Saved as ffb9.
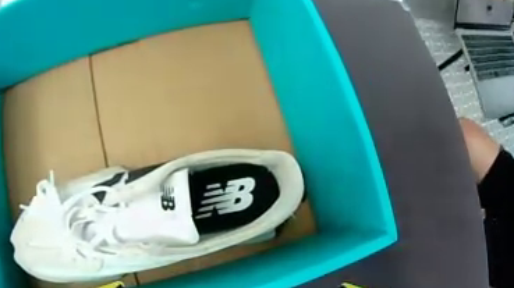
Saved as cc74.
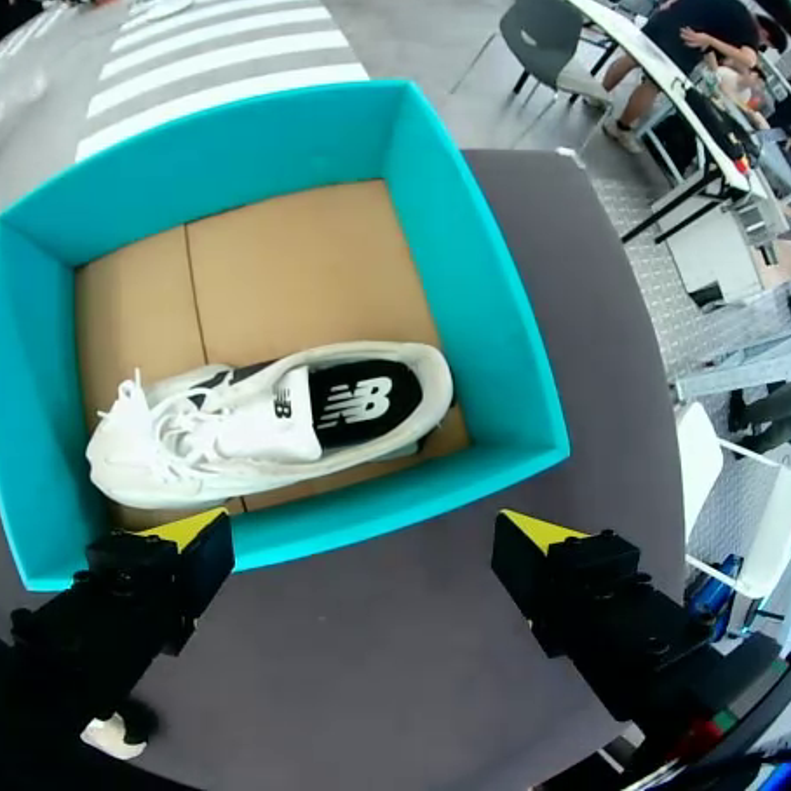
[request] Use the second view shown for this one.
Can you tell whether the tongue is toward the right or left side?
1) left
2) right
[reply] 1) left
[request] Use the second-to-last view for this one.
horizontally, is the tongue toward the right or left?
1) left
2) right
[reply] 1) left
